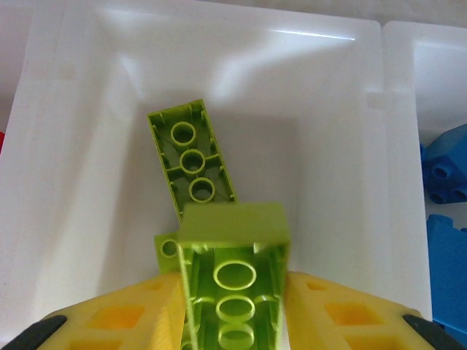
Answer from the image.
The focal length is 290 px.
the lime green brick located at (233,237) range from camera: 83 mm
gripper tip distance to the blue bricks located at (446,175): 140 mm
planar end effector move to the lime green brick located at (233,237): 1 mm left / 21 mm up
